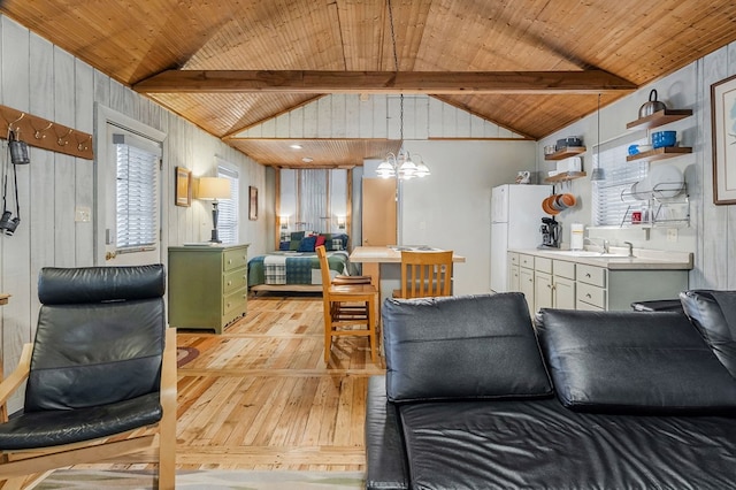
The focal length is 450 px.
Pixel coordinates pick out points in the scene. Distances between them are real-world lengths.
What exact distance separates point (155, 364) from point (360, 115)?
16.3ft

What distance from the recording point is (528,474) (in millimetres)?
1276

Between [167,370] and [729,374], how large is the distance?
2363 millimetres

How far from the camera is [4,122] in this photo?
8.57 feet

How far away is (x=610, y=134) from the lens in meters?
4.75

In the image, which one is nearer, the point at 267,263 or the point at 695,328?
the point at 695,328

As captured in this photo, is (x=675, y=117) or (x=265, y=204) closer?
(x=675, y=117)

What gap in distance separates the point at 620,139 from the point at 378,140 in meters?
3.19

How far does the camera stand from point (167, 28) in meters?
3.43

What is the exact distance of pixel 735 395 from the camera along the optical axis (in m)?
1.68

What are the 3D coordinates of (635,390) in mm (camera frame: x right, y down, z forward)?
(999, 544, 1688)

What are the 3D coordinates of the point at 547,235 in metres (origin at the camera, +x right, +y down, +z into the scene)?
(2.29, -0.12, 5.75)

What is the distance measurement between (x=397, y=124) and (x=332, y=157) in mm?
1842

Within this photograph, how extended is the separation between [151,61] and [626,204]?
460cm

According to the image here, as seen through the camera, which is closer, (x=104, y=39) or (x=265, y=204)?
(x=104, y=39)

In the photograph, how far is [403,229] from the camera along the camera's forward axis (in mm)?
6617

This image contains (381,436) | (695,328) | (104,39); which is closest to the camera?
(381,436)

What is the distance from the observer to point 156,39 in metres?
3.54

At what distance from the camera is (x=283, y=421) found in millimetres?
2701

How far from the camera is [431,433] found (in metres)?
1.51

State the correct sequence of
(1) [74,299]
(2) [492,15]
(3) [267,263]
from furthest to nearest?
(3) [267,263], (2) [492,15], (1) [74,299]

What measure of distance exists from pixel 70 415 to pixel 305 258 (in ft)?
17.3

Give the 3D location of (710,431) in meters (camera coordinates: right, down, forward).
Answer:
(1.16, 0.63, 1.53)
